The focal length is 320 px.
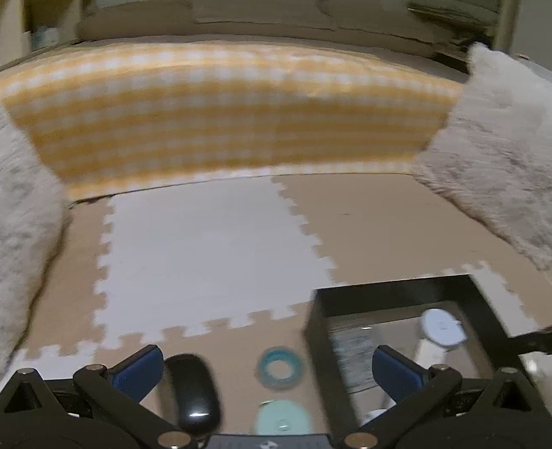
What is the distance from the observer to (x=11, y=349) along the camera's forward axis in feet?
0.754

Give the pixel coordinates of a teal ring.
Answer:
[280,368]

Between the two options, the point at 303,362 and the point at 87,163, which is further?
the point at 87,163

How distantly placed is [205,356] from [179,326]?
4.6 cm

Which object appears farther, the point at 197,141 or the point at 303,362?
the point at 197,141

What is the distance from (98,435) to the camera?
49mm

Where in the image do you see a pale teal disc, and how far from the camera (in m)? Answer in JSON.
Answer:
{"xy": [283, 419], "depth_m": 0.225}

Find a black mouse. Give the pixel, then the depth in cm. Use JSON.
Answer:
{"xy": [192, 391], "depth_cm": 22.2}

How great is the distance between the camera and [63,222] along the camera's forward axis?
384 mm

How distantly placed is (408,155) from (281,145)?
296mm

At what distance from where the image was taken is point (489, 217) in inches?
20.26

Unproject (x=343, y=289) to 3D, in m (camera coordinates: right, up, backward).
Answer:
(0.062, -0.058, -0.281)

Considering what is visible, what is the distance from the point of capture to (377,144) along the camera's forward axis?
1.952ft

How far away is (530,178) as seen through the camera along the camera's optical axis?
0.443 m

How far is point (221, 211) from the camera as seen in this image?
0.471 meters

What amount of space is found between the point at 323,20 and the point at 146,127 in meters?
1.467

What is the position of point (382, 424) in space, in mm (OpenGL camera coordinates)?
(26, -46, -60)

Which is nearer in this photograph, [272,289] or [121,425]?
[121,425]

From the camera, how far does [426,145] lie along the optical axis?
0.632 metres

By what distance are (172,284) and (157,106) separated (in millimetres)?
254
